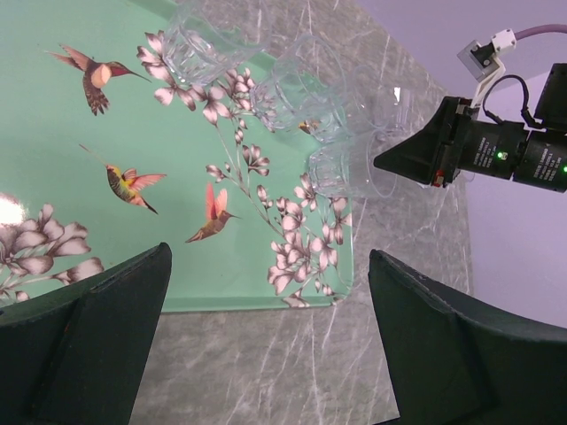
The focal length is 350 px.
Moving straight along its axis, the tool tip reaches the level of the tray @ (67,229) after 80 millimetres.
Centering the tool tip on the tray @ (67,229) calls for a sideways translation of 165 millimetres to the left.
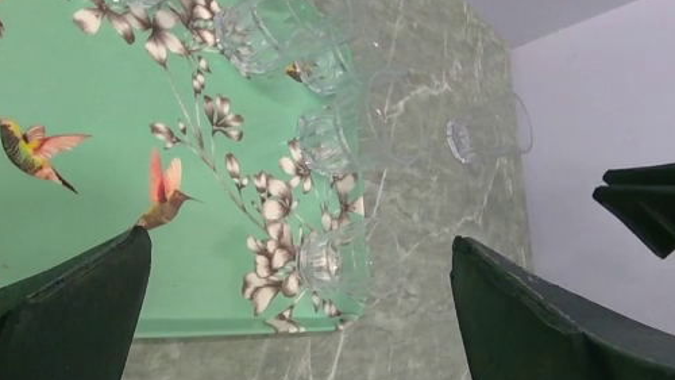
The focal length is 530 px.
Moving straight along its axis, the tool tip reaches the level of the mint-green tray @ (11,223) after 87 millimetres.
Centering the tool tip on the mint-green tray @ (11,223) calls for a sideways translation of 169 millimetres to the left.
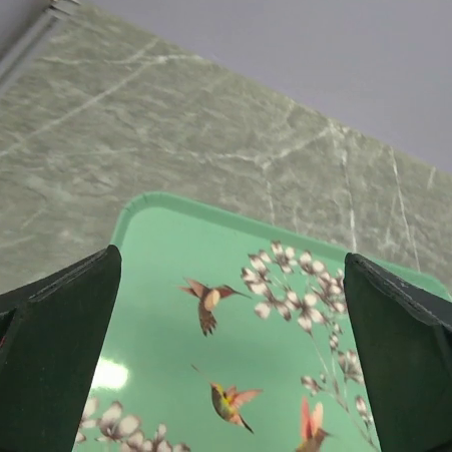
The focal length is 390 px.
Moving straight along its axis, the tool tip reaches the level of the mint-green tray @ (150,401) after 10 millimetres.
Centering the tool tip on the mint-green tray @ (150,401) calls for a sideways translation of 79 millimetres to the left.
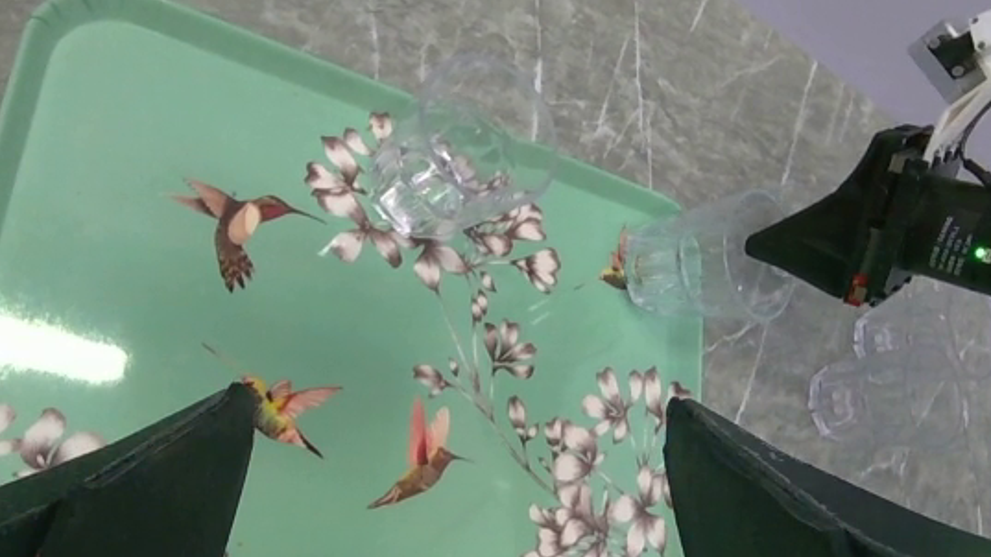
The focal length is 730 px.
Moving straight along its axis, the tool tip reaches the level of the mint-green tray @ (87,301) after 143 millimetres.
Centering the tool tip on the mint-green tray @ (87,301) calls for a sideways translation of 185 millimetres to the left.
